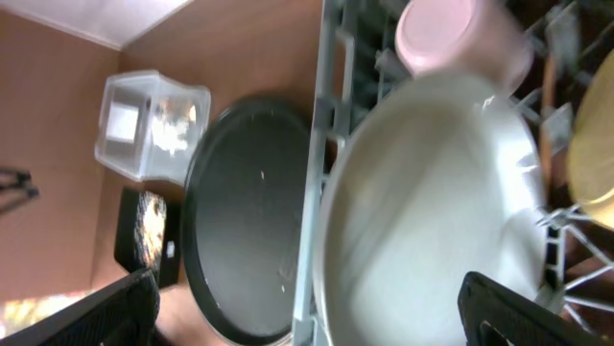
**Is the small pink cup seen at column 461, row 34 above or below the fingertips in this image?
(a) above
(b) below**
a

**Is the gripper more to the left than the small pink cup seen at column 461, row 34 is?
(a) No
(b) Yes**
b

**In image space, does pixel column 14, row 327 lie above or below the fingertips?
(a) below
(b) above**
a

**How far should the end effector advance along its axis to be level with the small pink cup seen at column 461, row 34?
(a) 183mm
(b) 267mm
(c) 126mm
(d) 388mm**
c

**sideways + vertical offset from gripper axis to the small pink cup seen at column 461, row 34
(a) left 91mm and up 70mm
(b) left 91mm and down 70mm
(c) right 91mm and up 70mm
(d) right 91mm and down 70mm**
c

